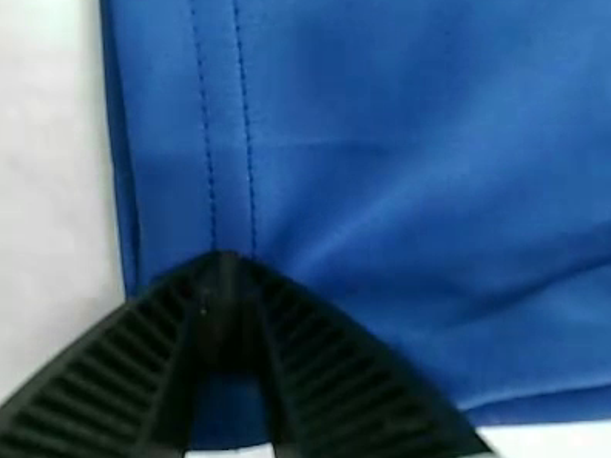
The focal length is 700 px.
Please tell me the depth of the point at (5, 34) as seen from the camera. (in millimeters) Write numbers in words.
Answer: One hundred eighteen millimetres
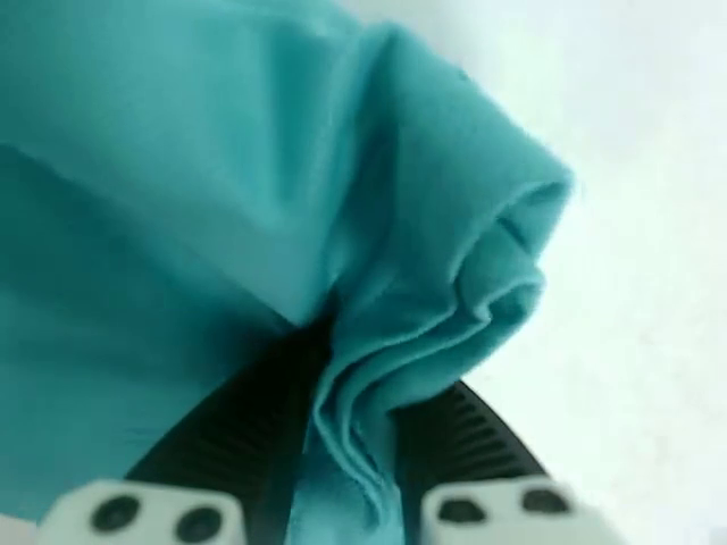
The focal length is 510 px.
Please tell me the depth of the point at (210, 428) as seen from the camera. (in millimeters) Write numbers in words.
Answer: Ninety-three millimetres
